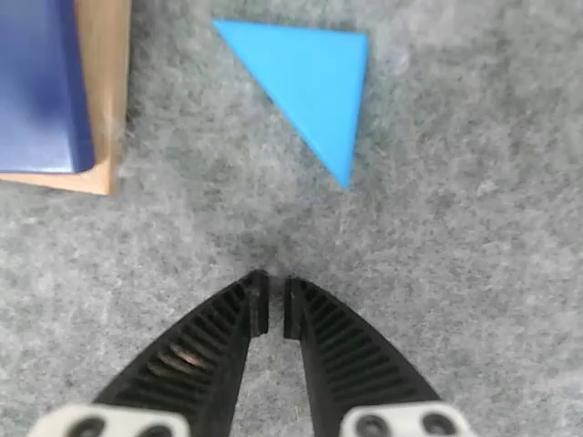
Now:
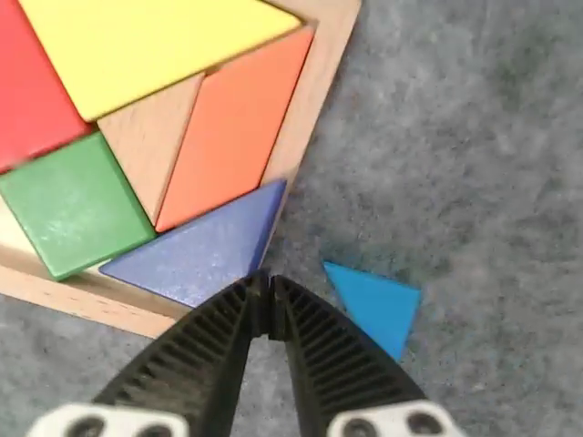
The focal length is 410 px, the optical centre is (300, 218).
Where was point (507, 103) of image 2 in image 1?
out of view
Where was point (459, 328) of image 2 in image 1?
[446, 100]
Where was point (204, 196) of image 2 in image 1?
out of view
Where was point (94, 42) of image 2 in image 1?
out of view
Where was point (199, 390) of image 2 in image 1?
on the gripper
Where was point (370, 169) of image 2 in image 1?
out of view
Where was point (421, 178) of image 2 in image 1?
out of view
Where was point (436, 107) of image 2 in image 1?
out of view
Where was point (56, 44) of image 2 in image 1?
out of view
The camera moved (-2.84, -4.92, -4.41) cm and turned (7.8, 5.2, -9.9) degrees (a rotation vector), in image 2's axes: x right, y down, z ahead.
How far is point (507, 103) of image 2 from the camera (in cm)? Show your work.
Same point in image 1: out of view, so can't triangulate
Estimated depth ~ 13.5 cm
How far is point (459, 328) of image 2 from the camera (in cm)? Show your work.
Same point in image 1: (446, 100)
Lens distortion: small
Corrected for the turn = (446, 100) rotated by (-7.8, -5.2, 9.9) degrees = (415, 183)
Parallax in y = 183 - 328 = -145 px
Pixels from centre = 183 - 218 = -35 px
Depth = (focal length * move down - pixels from centre * move ahead) / parallax = (410 * (-4.92) - (-35) * (-4.41)) / (-145) = (-2017.2 - 154.35) / (-145) = -2171.55 / (-145) = 15.0 cm
